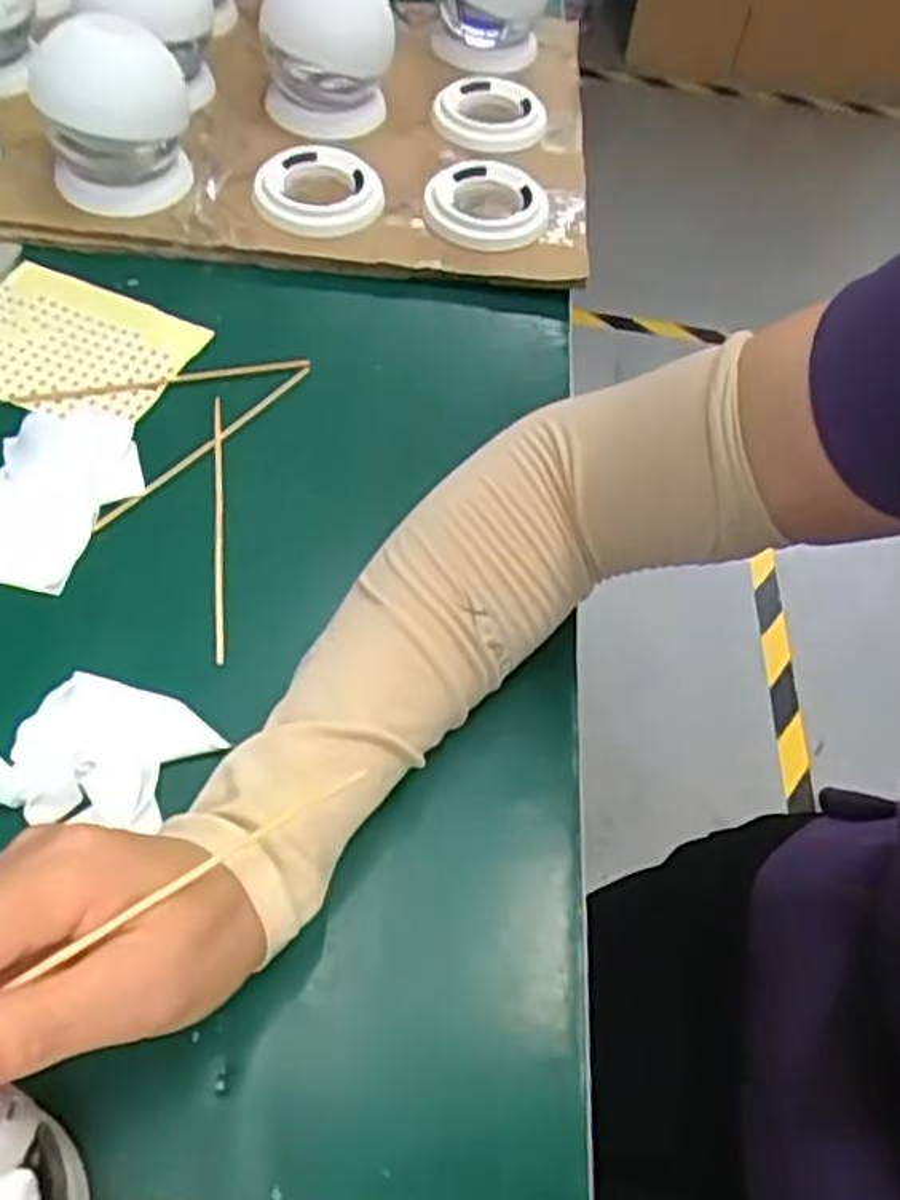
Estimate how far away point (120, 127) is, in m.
0.463
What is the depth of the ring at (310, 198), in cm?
53.9
